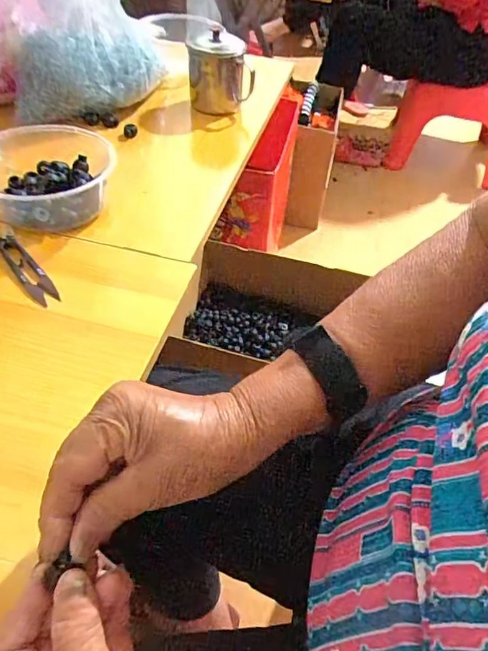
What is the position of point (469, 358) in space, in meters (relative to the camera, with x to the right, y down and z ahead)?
(0.102, 0.015, 0.212)

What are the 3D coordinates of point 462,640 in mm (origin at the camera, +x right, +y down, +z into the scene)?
(77, 111, 162)

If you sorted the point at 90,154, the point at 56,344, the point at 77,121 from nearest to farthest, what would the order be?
the point at 56,344 → the point at 90,154 → the point at 77,121

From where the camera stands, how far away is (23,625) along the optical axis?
0.245 m

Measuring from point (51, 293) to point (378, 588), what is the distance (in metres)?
0.366

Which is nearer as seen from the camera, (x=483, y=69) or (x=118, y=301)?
(x=118, y=301)

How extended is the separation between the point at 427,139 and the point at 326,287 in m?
1.148

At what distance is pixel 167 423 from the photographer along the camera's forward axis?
10.06 inches

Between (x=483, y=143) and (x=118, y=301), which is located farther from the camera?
(x=483, y=143)

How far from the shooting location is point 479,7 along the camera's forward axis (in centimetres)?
126.8

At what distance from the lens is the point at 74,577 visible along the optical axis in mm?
249

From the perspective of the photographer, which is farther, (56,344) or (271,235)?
(271,235)

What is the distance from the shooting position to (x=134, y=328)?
429 millimetres

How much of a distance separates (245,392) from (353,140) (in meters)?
1.708

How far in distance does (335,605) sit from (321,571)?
31mm

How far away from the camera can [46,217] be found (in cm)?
49.3

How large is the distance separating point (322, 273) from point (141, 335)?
1.848ft

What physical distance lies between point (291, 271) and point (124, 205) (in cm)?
32.8

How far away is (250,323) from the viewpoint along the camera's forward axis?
91.2 cm

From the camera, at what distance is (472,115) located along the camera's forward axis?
5.175 ft

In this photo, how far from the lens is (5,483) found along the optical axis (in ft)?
1.079

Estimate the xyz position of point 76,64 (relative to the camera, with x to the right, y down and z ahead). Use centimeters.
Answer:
(-21.0, -32.9, 62.7)

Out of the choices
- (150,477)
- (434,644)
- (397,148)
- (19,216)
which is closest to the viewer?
(434,644)
